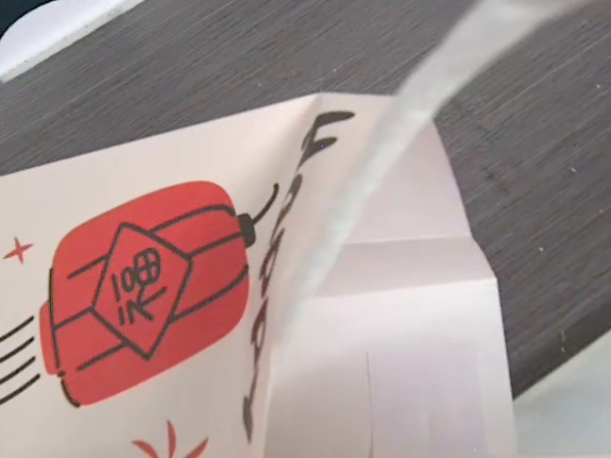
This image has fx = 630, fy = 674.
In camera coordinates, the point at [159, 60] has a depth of 393 millimetres.
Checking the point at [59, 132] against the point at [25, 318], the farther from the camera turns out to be the point at [59, 132].
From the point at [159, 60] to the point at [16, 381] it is 261 millimetres.
